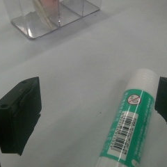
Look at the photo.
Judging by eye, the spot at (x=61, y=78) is 0.15 meters from the camera.
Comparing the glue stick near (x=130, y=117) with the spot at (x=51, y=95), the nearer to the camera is the glue stick near (x=130, y=117).
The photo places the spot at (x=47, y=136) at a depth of 0.12 meters.
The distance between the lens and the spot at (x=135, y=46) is 0.19 meters.
